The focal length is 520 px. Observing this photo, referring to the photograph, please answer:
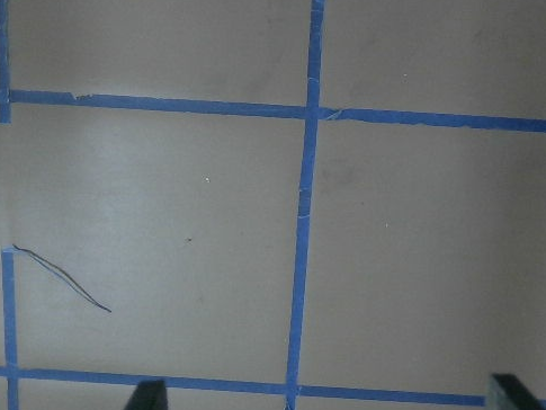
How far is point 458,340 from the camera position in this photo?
1.468 ft

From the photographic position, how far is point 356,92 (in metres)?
0.411

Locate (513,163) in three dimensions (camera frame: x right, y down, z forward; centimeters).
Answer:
(19.4, -3.3, 41.7)

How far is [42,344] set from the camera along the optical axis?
0.461m

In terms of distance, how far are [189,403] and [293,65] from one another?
0.999ft

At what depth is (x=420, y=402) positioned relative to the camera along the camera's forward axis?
0.460 m

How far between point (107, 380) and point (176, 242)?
0.463 ft

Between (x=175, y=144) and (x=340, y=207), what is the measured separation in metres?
0.144

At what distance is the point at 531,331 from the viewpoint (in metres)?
0.444

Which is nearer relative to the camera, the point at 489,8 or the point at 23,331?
the point at 489,8

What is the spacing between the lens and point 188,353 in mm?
458

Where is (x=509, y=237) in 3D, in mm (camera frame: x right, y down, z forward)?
(195, 27, 429)

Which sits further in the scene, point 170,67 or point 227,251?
point 227,251

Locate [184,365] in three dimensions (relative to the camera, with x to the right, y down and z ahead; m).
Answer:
(-0.078, 0.140, 0.461)

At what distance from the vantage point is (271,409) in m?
0.465

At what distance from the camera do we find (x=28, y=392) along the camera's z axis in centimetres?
47.1

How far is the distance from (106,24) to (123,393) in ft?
1.026

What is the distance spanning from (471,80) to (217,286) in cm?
26.5

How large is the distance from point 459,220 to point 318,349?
0.163 meters

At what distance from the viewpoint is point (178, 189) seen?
43.1cm

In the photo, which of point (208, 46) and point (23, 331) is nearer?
point (208, 46)
